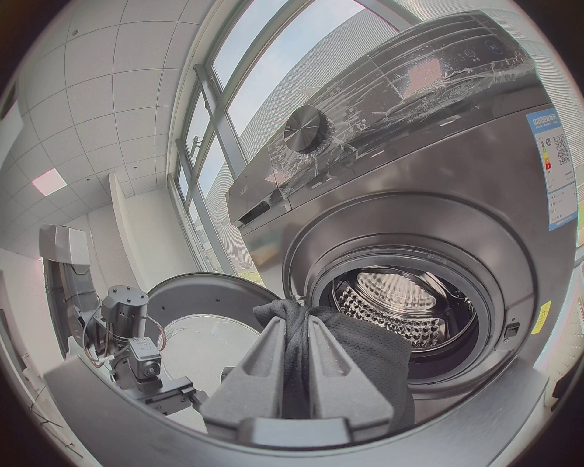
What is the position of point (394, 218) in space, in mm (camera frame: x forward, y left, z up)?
(155, -112, 15)

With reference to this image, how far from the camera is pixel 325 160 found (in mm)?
172

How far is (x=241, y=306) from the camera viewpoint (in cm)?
29.5

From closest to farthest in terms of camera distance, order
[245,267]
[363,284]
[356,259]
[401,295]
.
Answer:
[356,259] < [401,295] < [363,284] < [245,267]

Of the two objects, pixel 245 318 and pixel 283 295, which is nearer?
pixel 245 318

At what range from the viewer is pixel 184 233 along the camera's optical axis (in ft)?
10.660

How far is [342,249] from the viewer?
0.219 m

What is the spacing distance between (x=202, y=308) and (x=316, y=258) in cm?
25.3

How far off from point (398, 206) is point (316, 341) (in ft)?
0.499

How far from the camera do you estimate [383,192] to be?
0.150m

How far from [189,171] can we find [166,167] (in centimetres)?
122.0

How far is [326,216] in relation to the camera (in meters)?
0.210

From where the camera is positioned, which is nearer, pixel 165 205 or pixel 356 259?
pixel 356 259

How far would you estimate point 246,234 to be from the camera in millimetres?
374

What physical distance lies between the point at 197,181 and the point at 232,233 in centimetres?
120.8

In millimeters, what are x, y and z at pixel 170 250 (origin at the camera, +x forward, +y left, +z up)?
(3079, 2802, -409)

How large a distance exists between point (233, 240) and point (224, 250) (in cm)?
47.0

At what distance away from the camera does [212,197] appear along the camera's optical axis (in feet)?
6.936

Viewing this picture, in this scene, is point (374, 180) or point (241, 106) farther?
point (241, 106)

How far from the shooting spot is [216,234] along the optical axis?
2436 millimetres

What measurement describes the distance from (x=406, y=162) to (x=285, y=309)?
0.163 metres

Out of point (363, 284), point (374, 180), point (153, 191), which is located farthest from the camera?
point (153, 191)

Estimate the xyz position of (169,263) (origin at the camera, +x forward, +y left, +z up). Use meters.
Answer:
(3.013, 2.794, -0.710)
